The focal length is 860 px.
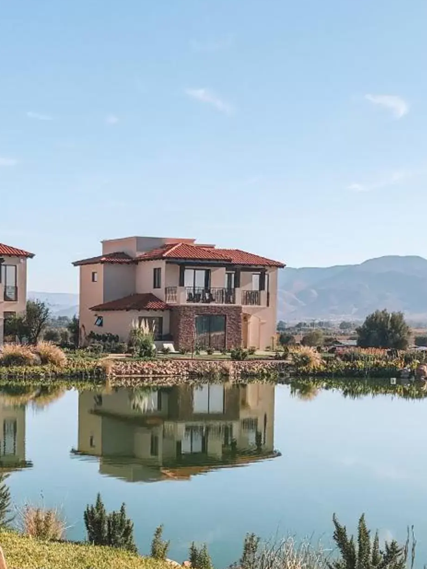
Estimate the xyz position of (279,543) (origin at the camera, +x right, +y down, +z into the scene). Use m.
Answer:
(0.80, 3.12, 10.13)

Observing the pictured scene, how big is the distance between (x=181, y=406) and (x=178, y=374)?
9.80 metres

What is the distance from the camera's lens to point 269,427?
74.8 feet

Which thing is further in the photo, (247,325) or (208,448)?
(247,325)

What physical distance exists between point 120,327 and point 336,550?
1450 inches

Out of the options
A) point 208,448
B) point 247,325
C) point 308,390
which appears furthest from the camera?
point 247,325

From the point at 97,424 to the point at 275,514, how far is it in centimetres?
1124

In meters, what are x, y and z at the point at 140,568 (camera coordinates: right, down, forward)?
(-0.63, 2.49, 7.24)

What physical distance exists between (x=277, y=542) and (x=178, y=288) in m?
36.5

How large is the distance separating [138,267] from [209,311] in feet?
16.2

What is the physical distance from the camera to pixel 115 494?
42.3 feet

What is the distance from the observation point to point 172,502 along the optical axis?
1252cm

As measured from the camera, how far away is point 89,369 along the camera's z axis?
116 ft

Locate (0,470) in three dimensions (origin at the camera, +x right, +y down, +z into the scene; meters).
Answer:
(-3.84, 3.34, 14.89)

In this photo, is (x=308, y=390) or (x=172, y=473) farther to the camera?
(x=308, y=390)

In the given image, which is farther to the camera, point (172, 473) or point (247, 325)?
point (247, 325)

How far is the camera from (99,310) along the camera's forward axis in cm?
4739

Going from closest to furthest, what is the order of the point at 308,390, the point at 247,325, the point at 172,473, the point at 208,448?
the point at 172,473
the point at 208,448
the point at 308,390
the point at 247,325

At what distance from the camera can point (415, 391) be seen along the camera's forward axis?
119ft

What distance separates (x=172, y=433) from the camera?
21.3 m

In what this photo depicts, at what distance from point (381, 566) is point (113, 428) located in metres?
14.9

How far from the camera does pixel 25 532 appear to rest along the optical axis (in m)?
9.42

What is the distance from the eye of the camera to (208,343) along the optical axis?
46.6m
